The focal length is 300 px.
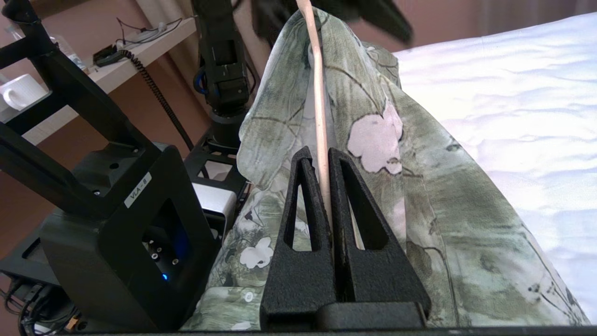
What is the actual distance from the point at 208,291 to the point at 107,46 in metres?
1.343

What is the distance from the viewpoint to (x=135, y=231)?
29.0 cm

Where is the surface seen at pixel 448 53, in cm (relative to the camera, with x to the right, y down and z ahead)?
(33.6, -25.9, 66.7)

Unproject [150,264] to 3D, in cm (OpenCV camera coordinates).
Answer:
(-15.8, 10.2, 31.8)

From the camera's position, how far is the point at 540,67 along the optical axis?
52.7 centimetres

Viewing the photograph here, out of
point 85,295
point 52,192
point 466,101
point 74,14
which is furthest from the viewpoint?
point 74,14

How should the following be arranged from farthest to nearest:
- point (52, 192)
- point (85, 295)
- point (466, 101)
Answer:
1. point (466, 101)
2. point (85, 295)
3. point (52, 192)

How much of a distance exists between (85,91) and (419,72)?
608 millimetres

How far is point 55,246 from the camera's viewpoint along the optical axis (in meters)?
0.261

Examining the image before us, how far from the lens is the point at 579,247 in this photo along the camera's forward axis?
0.279m

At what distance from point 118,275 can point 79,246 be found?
47mm

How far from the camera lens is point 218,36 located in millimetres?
485

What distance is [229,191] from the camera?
0.552 meters

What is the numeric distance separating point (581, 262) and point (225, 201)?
1.544ft

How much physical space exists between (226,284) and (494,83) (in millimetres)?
562

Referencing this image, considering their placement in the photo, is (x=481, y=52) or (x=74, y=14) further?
(x=74, y=14)

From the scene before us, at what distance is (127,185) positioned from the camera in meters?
0.270

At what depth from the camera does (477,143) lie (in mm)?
439

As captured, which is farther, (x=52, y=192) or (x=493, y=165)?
(x=493, y=165)

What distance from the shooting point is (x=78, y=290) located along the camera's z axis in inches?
12.76

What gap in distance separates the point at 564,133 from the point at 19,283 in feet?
2.587

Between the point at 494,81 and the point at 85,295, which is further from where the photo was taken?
the point at 494,81

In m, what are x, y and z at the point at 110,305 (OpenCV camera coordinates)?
(-0.213, 0.155, 0.336)
